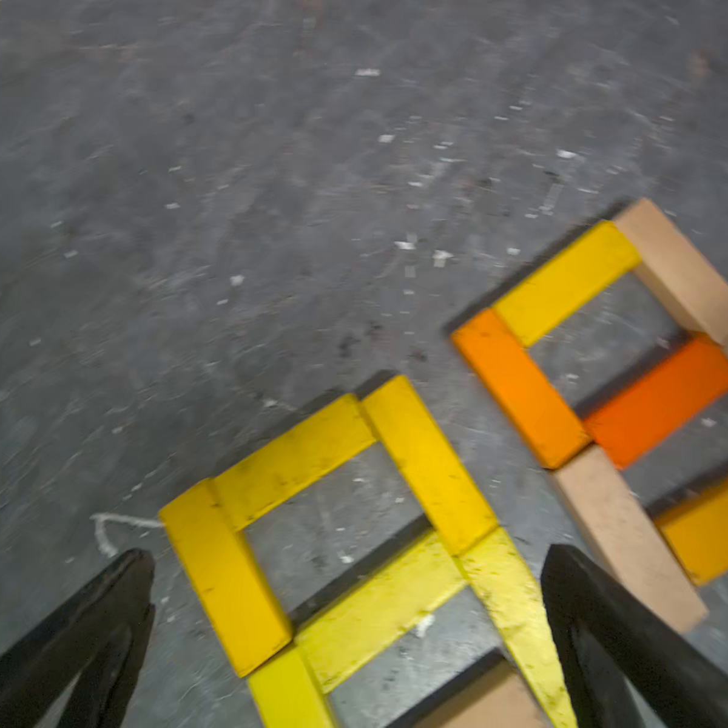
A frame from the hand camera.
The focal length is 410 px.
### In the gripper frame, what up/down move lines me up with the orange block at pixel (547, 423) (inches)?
The up/down offset of the orange block at pixel (547, 423) from the tool axis, in the end effector's frame, is 1.9 inches down.

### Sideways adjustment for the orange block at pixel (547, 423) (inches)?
Roughly 4.4 inches to the right for the orange block at pixel (547, 423).

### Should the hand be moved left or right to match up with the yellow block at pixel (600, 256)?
Hmm, right.

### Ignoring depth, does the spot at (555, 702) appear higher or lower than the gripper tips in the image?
The spot at (555, 702) is lower in the image.

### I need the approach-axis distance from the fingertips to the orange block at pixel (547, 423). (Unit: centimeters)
Roughly 12.2 centimeters.

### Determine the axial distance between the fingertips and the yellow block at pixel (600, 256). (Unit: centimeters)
The yellow block at pixel (600, 256) is 17.9 centimeters ahead.

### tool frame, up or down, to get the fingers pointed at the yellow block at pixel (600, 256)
For pointing at the yellow block at pixel (600, 256), the required vertical shift in the gripper's own frame is up.

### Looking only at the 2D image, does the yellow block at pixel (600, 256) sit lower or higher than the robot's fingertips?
In the 2D image, the yellow block at pixel (600, 256) appears higher than the robot's fingertips.

